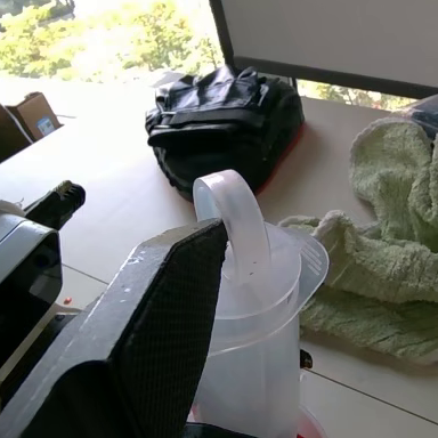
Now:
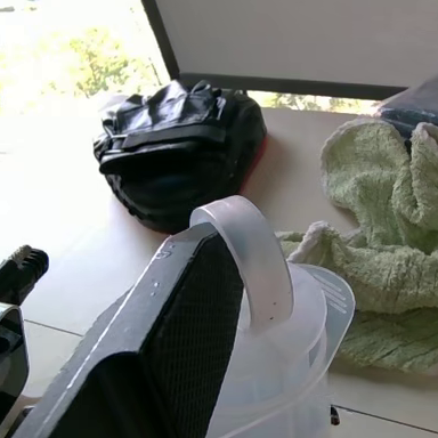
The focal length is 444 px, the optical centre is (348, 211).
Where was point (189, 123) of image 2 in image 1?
[232, 107]
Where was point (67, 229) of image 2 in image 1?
[115, 193]
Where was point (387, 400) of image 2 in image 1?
[377, 381]
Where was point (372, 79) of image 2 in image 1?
[414, 78]
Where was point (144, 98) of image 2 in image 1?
[195, 79]
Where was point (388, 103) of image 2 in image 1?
[420, 104]
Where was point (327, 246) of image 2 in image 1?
[341, 234]
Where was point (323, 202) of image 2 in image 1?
[348, 193]
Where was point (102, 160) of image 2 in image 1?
[151, 133]
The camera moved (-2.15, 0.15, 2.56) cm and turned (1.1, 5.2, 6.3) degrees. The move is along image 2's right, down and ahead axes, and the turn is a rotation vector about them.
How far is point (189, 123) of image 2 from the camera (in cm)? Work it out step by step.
Match in image 1: (232, 107)
Lens distortion: small
Without the rotation = (232, 107) rotated by (-1.1, -5.2, -6.3) degrees = (178, 129)
Disparity in x = 178 - 189 = -11 px
Pixels from centre = 178 - 348 = -170 px
Depth = (focal length * move right - pixels from centre * move ahead) / disparity = (444 * (-2.15) - (-170) * 2.56) / (-11) = (-954.6 - (-435.2)) / (-11) = -519.4 / (-11) = 47.2 cm
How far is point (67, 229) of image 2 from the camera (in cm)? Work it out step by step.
Match in image 1: (115, 193)
Lens distortion: too large to triangulate
Estimated depth ≈ 49.1 cm
